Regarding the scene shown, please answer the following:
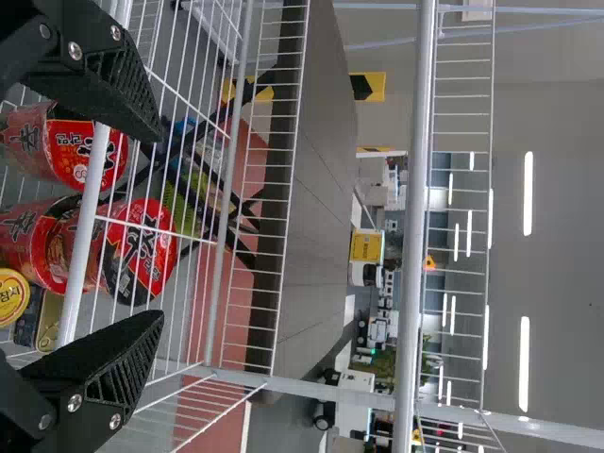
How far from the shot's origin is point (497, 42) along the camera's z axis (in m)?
1.493

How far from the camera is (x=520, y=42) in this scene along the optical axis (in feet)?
4.818
